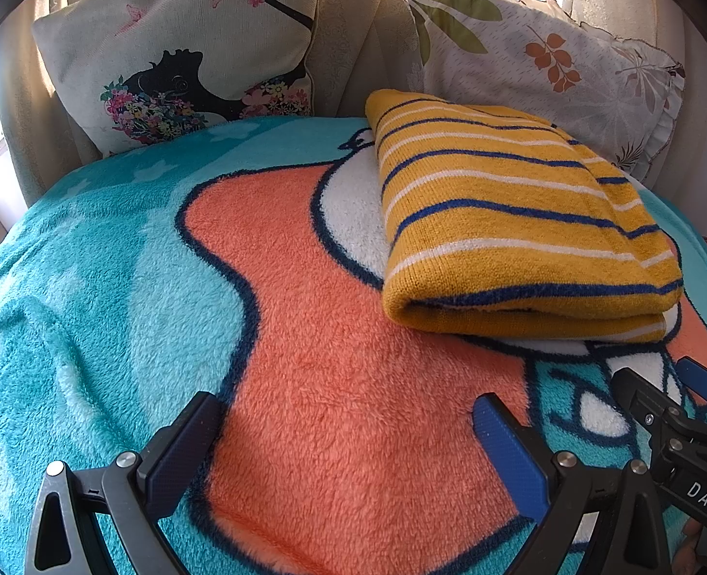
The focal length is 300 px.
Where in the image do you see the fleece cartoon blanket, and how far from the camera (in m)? 349,369, 0.114 metres
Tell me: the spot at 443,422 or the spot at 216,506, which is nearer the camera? The spot at 216,506
